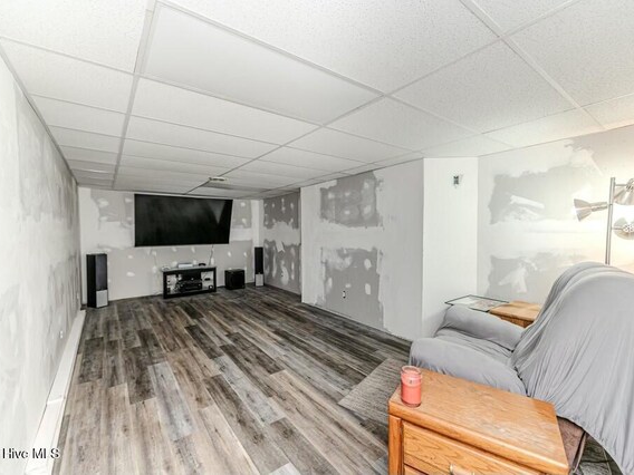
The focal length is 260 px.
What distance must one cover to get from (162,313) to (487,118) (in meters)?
5.33

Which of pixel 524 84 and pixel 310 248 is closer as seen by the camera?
pixel 524 84

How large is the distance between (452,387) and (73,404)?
2.92 m

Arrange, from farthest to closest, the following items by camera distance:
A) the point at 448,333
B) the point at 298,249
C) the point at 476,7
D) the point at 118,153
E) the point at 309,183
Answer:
the point at 298,249, the point at 309,183, the point at 118,153, the point at 448,333, the point at 476,7

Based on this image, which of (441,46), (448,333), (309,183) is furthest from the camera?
(309,183)

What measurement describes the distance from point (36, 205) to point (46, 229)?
0.42 m

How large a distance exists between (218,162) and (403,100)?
2319mm

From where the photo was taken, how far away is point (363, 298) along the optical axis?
13.5 ft

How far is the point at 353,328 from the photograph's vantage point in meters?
3.97

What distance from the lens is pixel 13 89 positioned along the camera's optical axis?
4.84 ft

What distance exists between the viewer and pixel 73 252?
397 cm

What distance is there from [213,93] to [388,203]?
8.75 ft

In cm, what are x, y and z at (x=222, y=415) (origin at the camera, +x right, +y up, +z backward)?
(-75, -141, -209)

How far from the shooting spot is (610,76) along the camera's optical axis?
1.54 metres

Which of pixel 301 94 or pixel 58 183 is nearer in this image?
pixel 301 94

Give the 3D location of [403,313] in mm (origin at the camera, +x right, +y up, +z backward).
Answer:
(1144, -1015, -3527)

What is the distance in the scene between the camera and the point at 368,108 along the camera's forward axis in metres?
1.88

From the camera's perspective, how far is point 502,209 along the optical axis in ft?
10.5

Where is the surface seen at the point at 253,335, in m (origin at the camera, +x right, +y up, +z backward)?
(-0.89, -1.37, -3.71)

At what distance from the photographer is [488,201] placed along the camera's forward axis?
10.9 feet

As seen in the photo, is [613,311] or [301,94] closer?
[613,311]

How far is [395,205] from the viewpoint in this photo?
3.61 m

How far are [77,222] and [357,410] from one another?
5.66 m
